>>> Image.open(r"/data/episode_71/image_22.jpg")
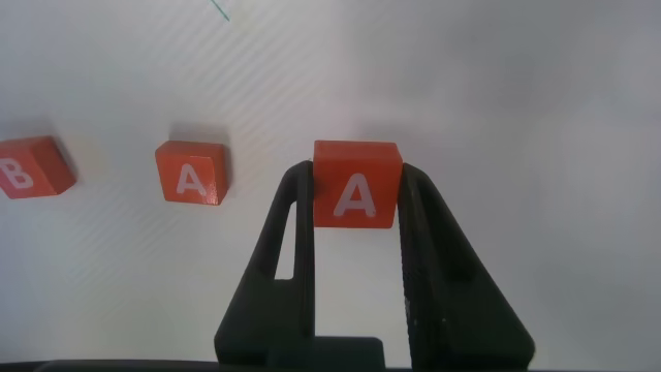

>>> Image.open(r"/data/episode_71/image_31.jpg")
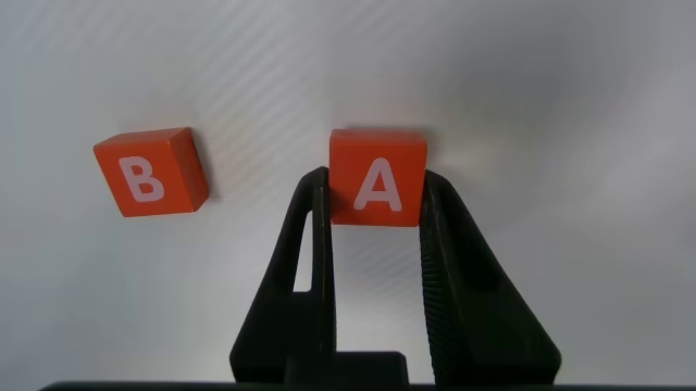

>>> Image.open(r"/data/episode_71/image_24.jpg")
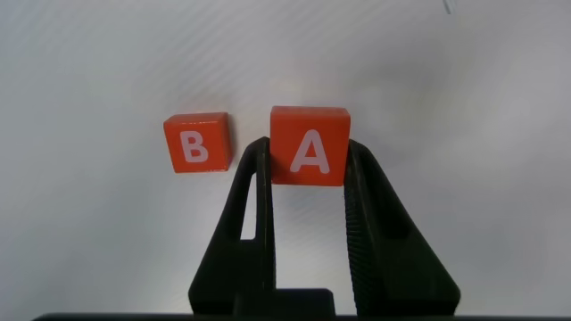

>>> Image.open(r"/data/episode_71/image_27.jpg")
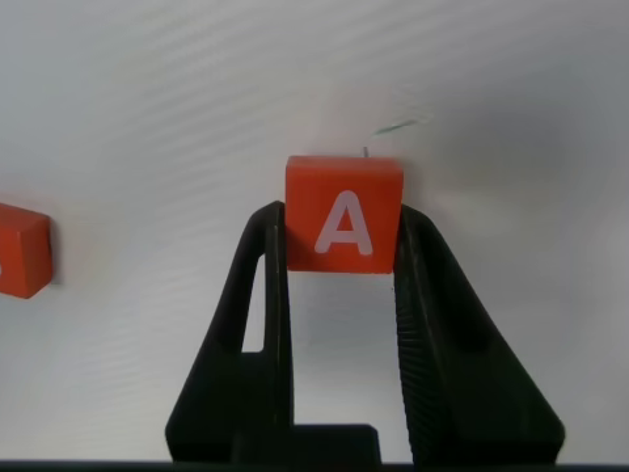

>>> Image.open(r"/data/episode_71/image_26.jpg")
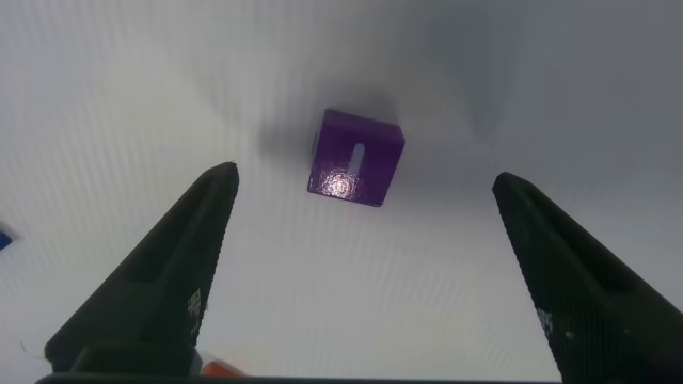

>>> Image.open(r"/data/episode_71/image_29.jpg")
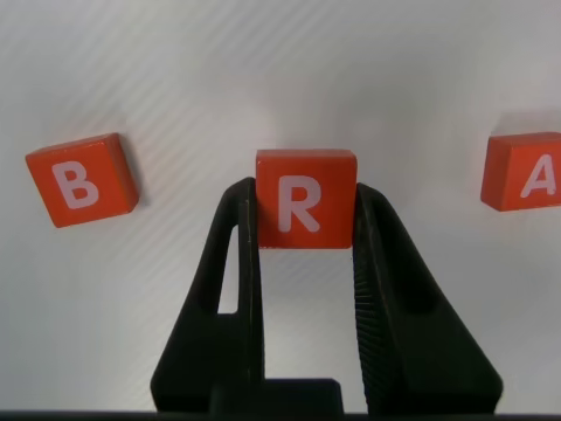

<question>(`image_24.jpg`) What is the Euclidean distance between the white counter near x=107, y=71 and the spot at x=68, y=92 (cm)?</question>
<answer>2.7 cm</answer>
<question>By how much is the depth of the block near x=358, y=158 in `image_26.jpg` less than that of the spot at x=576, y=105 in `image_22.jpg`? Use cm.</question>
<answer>3.0 cm</answer>
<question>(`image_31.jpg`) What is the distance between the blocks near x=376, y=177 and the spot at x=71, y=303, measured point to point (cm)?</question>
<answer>17.3 cm</answer>
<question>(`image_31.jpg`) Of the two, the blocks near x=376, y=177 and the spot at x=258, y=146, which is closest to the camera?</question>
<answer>the blocks near x=376, y=177</answer>
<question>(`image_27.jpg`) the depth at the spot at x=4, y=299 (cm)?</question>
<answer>17.0 cm</answer>
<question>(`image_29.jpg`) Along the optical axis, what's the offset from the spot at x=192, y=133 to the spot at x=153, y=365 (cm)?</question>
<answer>3.7 cm</answer>
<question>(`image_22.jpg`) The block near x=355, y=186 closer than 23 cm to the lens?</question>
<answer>yes</answer>
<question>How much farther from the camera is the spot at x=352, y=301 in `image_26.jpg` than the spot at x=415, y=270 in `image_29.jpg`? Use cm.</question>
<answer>9.3 cm</answer>
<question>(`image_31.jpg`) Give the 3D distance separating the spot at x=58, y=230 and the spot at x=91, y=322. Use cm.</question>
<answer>5.6 cm</answer>
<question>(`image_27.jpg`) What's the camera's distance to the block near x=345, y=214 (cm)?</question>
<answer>11.0 cm</answer>
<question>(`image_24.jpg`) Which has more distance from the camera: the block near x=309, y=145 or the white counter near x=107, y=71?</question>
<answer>the white counter</answer>
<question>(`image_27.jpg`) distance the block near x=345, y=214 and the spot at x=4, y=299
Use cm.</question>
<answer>15.3 cm</answer>
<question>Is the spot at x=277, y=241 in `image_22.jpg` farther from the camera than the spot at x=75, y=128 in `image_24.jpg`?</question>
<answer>no</answer>
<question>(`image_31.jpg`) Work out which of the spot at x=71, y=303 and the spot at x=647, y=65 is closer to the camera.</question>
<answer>the spot at x=647, y=65</answer>
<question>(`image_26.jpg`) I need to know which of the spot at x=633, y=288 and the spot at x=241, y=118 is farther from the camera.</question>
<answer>the spot at x=241, y=118</answer>
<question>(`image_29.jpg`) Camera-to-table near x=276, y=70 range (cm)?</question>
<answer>14.3 cm</answer>
